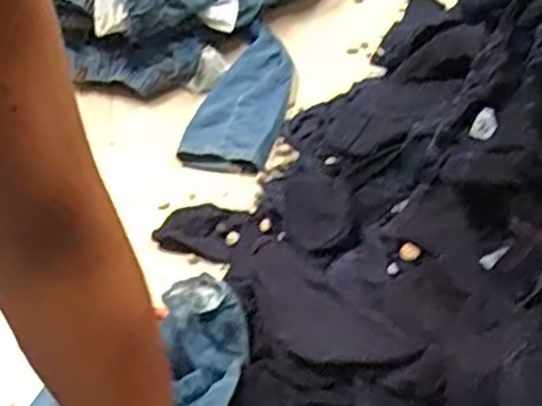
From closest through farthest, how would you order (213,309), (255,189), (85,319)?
(85,319) < (213,309) < (255,189)

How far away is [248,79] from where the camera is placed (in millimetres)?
1398

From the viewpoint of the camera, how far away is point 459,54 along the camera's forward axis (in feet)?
3.45

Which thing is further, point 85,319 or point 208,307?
point 208,307

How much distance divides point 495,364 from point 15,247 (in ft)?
1.32

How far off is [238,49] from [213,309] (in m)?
0.61

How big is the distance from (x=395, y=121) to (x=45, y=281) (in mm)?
739

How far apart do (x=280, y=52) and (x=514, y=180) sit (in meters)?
0.82

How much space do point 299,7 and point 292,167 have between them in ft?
1.90

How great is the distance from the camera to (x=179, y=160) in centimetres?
127.2

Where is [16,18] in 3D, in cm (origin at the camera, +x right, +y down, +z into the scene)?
(-10.0, -7.3, 29.5)

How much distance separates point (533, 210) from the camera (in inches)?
26.11

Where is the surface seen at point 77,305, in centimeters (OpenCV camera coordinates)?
(-10.1, 5.4, 39.3)

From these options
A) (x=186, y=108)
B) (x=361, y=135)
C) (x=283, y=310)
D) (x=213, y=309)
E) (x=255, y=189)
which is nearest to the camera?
(x=283, y=310)

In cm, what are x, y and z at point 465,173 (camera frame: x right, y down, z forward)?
(18.3, -2.8, 73.2)

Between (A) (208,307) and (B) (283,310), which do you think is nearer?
(B) (283,310)

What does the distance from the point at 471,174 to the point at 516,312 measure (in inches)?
5.82

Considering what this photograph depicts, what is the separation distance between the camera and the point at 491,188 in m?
0.70

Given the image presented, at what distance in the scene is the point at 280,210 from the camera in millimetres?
1158

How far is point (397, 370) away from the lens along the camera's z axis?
705 mm

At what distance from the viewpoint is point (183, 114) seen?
1.38m

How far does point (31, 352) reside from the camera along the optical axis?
430 millimetres
